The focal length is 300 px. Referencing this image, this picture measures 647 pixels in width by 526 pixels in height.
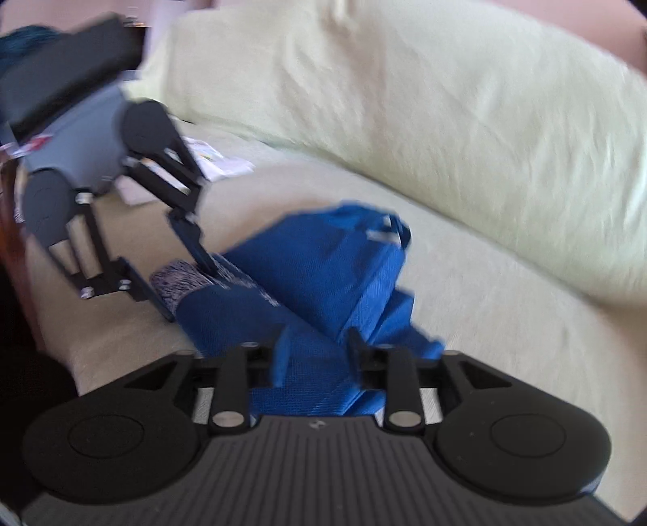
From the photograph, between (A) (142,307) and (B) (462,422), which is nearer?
(B) (462,422)

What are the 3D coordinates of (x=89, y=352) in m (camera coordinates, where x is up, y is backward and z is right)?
(-0.076, -0.187, -0.187)

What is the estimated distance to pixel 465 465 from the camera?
4.0 cm

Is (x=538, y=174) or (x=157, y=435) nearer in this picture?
(x=157, y=435)

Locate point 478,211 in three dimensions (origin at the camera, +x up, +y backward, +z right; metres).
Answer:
(0.092, -0.499, 0.308)

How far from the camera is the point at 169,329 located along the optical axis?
8.91 inches

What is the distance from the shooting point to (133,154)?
150 millimetres

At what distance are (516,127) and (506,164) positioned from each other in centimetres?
7.2

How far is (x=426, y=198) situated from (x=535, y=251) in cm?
24.4

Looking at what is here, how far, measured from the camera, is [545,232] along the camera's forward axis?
1.404 ft

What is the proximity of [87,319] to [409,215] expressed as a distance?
48.8cm

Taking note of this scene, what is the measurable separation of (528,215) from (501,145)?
0.135m

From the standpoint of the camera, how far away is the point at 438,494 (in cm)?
3.5

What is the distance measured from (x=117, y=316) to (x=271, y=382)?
209 mm

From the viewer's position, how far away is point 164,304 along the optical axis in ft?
0.684

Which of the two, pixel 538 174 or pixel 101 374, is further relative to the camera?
pixel 538 174

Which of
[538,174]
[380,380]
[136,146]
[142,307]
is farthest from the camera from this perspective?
[538,174]

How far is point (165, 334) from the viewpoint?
0.223 metres

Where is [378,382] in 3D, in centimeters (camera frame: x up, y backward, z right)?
(-4.1, -9.3, 2.1)

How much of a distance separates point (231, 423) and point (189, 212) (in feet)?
0.537

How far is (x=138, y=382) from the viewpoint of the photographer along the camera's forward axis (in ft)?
0.219

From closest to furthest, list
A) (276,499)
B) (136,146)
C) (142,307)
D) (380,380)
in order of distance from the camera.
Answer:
(276,499) → (380,380) → (136,146) → (142,307)

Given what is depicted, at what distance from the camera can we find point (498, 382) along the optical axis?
65 mm
